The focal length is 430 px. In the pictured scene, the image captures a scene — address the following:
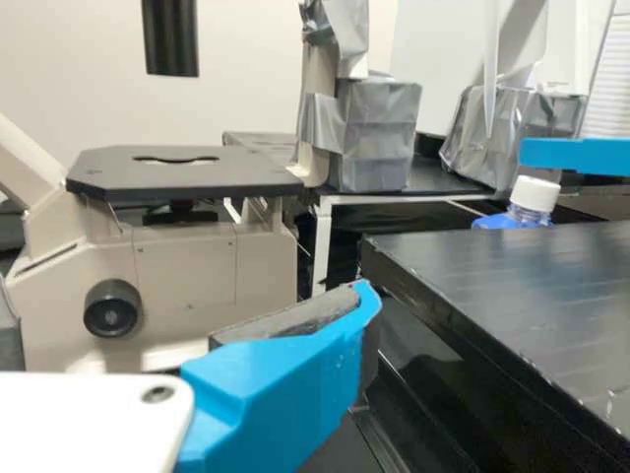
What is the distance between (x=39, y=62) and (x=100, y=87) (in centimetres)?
13.2

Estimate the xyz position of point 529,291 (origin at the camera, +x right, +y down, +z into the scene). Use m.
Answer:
(0.130, 0.033, 0.263)

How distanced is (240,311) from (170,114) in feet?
2.74

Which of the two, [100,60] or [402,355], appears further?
[100,60]

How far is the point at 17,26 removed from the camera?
0.96 m

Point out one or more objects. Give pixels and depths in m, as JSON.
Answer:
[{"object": "bottle", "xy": [529, 204], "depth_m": 0.421}, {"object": "raised black platform", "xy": [512, 286], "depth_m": 0.268}]

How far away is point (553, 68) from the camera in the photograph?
515 mm

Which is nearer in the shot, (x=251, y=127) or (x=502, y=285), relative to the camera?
(x=502, y=285)

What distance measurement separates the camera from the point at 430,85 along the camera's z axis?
69.4 cm

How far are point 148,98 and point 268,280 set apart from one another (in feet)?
2.75

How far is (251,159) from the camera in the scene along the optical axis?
1.486 ft

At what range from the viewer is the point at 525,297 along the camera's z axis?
25.6 centimetres

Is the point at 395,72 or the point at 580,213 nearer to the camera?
the point at 580,213

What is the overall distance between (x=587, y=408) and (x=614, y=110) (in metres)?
0.46

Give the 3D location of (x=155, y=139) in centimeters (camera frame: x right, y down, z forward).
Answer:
(-41.4, -25.3, 111.9)

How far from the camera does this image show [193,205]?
0.43m

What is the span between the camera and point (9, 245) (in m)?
0.62

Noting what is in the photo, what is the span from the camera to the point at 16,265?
14.53 inches
